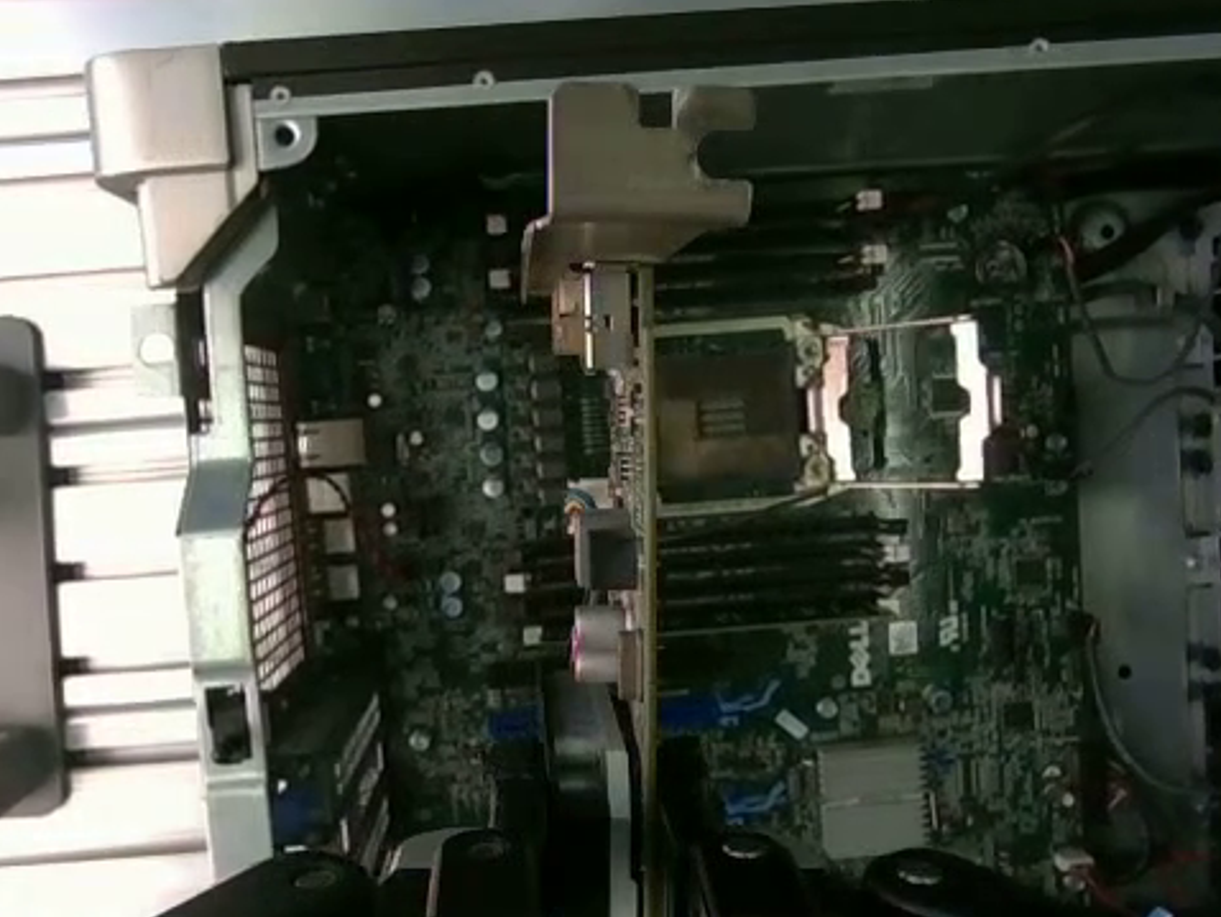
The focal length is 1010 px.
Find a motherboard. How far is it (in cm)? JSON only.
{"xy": [867, 591], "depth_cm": 40.0}
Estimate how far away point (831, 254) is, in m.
0.394
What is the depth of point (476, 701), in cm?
40.4
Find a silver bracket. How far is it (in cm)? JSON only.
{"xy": [169, 131], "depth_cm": 24.4}
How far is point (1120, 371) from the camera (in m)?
0.415
